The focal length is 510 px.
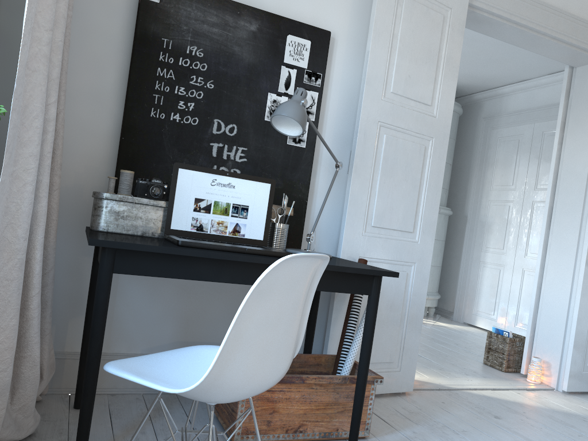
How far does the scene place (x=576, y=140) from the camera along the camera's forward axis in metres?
3.65

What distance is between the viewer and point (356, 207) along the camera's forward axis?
2636 mm

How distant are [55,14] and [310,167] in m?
1.40

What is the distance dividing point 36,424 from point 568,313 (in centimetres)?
333

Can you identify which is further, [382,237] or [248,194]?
[382,237]

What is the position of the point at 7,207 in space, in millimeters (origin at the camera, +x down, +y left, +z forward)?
(-65, 812, 1442)

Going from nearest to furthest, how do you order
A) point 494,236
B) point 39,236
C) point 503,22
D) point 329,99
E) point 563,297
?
point 39,236 < point 329,99 < point 503,22 < point 563,297 < point 494,236

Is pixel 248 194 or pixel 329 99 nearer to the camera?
pixel 248 194

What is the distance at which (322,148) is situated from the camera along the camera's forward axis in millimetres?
2725

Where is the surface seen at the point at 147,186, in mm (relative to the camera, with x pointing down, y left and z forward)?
(-173, 583, 2024)

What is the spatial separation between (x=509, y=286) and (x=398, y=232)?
3273 mm

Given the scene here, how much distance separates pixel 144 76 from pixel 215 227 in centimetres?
78

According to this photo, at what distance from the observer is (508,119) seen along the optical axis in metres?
5.81

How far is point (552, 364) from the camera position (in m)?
3.60

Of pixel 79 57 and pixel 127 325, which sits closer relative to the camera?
pixel 79 57

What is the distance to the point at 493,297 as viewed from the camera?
18.7 ft

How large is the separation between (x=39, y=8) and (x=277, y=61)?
1.27 meters

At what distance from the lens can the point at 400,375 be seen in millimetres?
2907

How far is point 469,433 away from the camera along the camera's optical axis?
2479 millimetres

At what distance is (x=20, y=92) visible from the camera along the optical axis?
4.52ft

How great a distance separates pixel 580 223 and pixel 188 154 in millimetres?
2757

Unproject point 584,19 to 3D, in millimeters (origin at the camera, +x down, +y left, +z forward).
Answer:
(-1388, -1922, 3365)

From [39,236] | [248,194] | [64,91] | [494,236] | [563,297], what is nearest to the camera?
[39,236]
